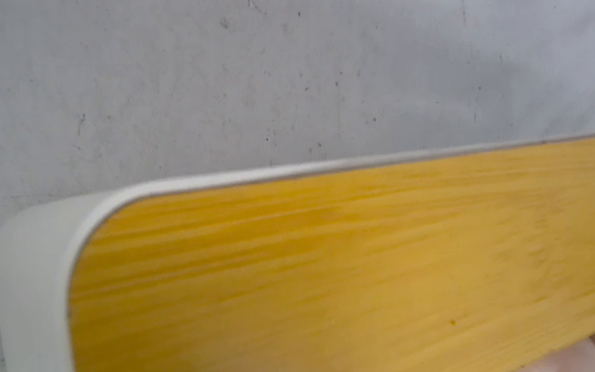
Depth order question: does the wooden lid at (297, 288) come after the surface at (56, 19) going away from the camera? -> No
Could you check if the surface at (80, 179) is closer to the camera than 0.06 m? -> No
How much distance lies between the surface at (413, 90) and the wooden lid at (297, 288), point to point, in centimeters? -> About 21.8 cm
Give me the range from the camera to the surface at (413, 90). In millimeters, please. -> About 277 mm
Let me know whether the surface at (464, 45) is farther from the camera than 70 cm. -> No
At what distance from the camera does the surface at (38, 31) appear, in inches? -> About 5.2 in
